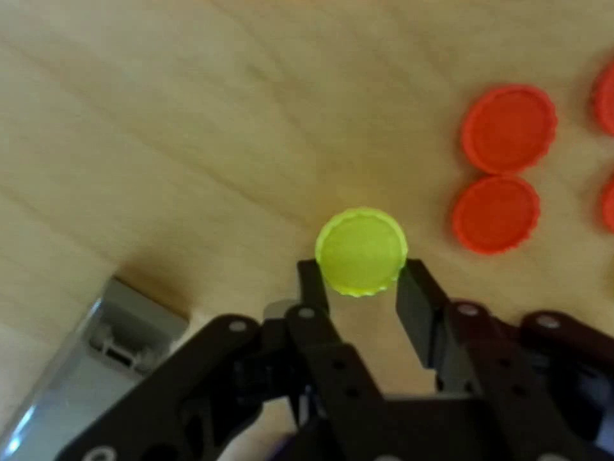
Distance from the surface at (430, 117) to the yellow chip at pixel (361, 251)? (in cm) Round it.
My estimate is 6 centimeters.

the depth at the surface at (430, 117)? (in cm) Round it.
The camera is 17 centimeters from the surface at (430, 117).

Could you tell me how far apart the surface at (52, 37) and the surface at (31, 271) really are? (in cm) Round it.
It comes to 9 centimeters.

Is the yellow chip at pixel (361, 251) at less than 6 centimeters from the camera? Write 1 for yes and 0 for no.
0

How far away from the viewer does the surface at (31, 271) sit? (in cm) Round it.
About 18 centimeters from the camera.

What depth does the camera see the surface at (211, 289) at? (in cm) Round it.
That's 19 centimeters.

